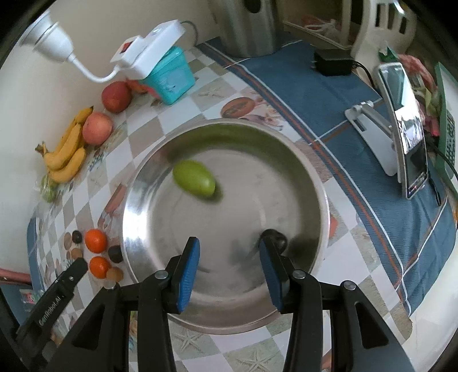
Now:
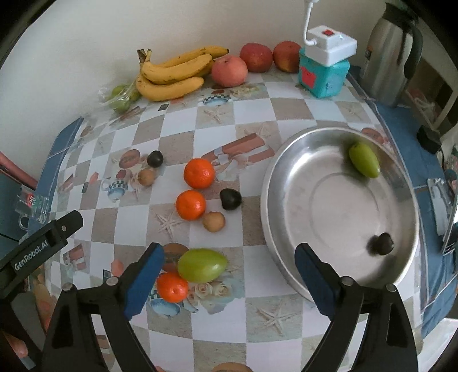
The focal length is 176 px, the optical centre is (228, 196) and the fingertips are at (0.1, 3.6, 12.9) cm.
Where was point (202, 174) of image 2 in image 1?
[94, 243]
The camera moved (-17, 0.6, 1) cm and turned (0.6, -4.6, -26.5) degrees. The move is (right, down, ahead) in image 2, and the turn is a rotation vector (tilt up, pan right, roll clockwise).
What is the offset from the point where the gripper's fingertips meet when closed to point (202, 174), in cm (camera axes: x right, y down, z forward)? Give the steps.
Same point in image 1: (94, 243)
Lens distortion: too large to triangulate
Depth by eye ≈ 21.1 cm
Right of the camera = (x - centre x) · depth / focal length = (202 - 228) · 21.1 / 176 = -3.1 cm
Down from the camera = (y - centre y) · depth / focal length = (174 - 196) · 21.1 / 176 = -2.6 cm
Offset = (right, down, depth) - fingertips = (-3.1, -2.6, 21.1) - (0.1, 3.6, 12.9) = (-3.2, -6.2, 8.2) cm
Is that point where the fingertips would close? no
